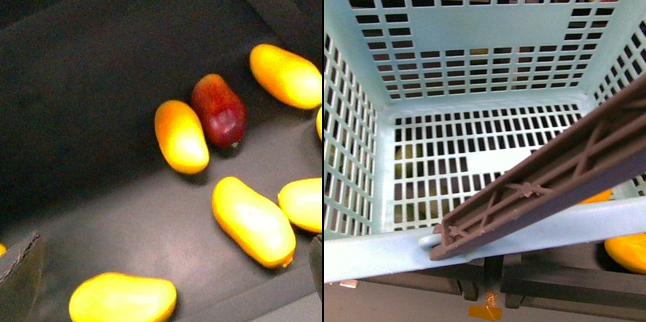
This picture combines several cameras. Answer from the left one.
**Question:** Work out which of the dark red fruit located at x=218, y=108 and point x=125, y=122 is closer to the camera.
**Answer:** The dark red fruit located at x=218, y=108.

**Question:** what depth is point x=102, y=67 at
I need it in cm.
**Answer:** 59.6 centimetres.

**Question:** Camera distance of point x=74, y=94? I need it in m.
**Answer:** 0.573 metres.

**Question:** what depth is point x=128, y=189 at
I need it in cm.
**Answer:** 45.3 centimetres.

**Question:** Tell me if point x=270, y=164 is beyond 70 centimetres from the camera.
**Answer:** No.

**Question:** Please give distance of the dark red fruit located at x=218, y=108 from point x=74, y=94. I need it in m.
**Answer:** 0.271 metres.

